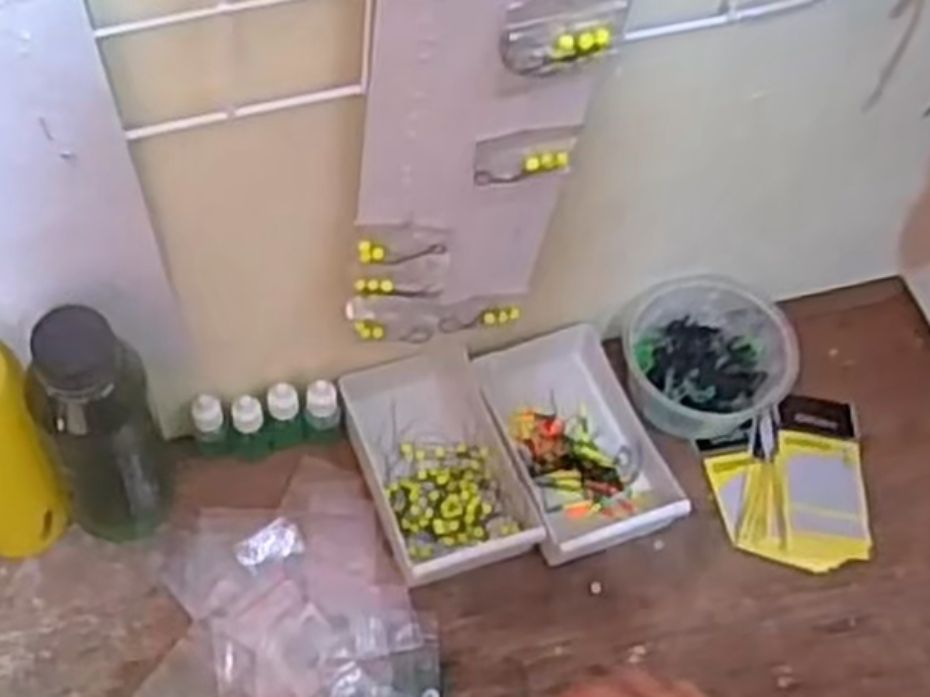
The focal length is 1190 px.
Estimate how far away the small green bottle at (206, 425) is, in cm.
72.8
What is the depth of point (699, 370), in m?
0.72
